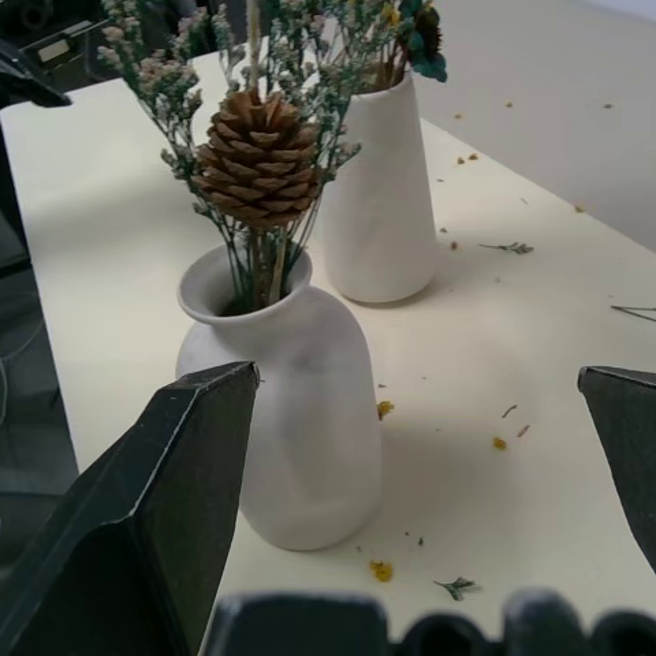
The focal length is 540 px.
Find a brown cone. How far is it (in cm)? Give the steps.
Pixel: (258, 176)
Edge pixels: (209, 128), (318, 191)
Apparent size = √((318 - 209)² + (191 - 128)²) = 126 px
True size ≈ 3.6 cm
Distance from the camera = focal length · true size / apparent size = 540 · 3.6 / 126 = 15.4 cm
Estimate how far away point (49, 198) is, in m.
0.517
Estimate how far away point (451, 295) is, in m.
0.381
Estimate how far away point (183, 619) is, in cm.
6.4
